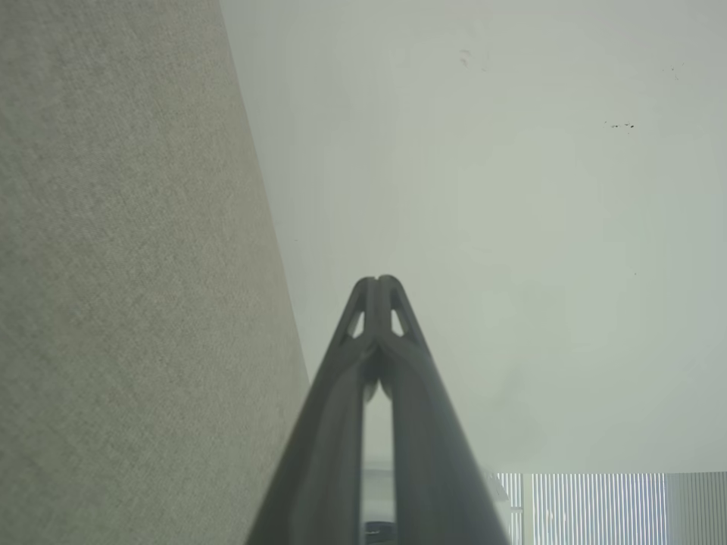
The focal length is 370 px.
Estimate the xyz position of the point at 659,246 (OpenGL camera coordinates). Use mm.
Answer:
(482, 42, -554)

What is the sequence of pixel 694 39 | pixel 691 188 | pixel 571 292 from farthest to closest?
pixel 571 292 > pixel 691 188 > pixel 694 39

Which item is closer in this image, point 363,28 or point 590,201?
point 363,28

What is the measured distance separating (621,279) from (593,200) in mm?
166

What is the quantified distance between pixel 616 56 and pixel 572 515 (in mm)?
1095

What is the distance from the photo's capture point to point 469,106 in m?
0.492

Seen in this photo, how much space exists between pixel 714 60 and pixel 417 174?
417mm

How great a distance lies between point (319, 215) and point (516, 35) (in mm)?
377

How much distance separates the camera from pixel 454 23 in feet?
1.468

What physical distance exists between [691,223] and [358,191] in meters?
0.527

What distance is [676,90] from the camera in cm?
44.1

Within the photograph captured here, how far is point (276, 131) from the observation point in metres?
0.548

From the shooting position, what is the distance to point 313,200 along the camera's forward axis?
0.597 m

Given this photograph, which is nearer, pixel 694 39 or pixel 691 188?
pixel 694 39

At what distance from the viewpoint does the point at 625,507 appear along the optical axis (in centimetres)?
92.1

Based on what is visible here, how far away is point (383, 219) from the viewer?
599 millimetres

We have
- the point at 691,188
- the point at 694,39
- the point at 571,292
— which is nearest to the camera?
the point at 694,39

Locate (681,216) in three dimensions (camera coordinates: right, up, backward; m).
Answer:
(0.494, 0.086, -0.524)

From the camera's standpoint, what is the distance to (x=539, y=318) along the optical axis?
66.7cm

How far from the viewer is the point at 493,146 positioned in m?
0.514

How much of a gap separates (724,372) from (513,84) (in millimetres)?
718

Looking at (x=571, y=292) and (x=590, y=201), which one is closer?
(x=590, y=201)

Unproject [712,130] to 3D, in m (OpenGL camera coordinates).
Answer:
(0.485, 0.198, -0.455)
